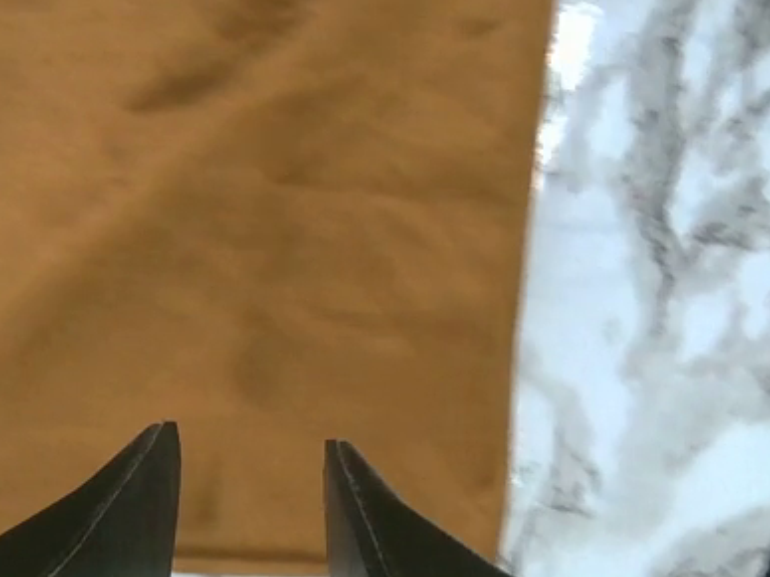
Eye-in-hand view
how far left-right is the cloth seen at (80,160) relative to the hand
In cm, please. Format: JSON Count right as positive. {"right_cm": -5.2}
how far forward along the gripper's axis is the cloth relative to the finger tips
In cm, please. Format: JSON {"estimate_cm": 11.3}
